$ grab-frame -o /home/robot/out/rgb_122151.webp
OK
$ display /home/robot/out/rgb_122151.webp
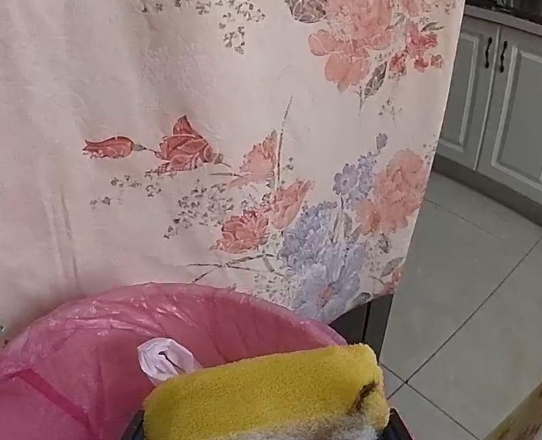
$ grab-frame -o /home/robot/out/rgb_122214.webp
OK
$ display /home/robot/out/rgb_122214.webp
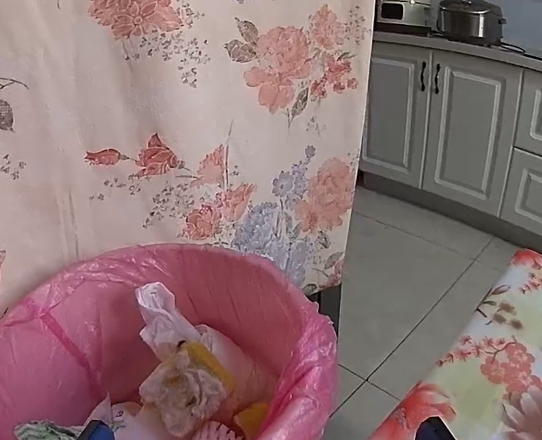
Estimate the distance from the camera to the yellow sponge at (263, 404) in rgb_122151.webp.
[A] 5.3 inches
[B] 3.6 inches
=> [B]
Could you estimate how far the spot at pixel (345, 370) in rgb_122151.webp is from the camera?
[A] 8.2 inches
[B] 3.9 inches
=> [B]
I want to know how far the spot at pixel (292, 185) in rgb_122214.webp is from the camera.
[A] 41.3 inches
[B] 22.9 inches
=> [B]
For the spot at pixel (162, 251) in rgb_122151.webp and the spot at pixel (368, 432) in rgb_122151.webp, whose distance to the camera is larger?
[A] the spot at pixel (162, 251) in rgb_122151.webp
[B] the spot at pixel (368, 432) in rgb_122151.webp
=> [A]
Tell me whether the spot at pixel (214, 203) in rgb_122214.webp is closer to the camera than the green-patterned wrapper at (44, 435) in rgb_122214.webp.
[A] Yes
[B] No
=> [B]
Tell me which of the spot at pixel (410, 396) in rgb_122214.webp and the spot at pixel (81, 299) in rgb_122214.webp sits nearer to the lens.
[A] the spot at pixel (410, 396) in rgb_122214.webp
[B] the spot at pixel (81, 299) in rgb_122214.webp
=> [A]
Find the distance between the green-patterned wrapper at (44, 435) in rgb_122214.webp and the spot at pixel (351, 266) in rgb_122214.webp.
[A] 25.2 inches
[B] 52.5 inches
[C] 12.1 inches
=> [B]
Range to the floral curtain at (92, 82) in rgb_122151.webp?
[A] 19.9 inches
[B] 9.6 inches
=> [B]
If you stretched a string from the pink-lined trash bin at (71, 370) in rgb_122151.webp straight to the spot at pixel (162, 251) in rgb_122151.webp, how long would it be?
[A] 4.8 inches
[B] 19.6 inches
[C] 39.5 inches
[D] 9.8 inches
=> [A]
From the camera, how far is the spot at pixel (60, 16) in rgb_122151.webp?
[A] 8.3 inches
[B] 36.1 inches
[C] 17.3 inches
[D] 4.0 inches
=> [A]
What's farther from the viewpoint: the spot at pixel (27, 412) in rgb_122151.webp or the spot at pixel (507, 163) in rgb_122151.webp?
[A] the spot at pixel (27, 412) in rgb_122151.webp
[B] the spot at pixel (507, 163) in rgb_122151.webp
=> [B]
